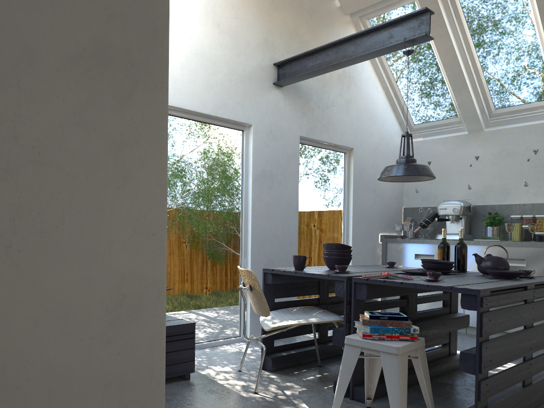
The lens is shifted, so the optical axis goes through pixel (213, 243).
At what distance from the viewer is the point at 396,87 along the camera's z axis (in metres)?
5.94

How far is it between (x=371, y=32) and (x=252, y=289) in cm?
245

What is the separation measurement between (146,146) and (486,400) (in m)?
2.20

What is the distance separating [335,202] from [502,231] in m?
1.93

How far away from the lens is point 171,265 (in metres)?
4.08

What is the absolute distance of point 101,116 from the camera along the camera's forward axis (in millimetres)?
1617

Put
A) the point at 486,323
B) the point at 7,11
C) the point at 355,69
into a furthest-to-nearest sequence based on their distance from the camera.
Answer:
the point at 355,69, the point at 486,323, the point at 7,11

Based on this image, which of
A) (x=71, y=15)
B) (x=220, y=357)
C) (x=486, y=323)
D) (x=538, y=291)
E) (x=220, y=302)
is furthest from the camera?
(x=220, y=302)

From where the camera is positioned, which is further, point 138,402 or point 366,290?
point 366,290

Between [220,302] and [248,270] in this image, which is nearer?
[248,270]

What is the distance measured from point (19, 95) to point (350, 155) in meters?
4.78

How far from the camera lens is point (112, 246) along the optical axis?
5.42 ft

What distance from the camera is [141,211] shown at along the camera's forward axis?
5.66 ft

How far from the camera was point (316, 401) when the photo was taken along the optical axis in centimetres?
295

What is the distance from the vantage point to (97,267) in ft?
5.31

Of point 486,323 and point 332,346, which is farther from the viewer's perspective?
point 332,346

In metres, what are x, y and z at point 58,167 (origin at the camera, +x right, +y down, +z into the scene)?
(-0.51, -0.25, 1.53)

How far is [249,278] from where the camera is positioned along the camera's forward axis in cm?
315

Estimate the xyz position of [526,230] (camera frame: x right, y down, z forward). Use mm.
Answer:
(3409, -146, 5082)

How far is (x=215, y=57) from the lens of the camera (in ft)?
13.8

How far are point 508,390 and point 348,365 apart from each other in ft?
3.89

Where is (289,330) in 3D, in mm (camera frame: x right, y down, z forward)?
(610, 711, 3817)

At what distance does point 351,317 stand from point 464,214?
3.28 metres
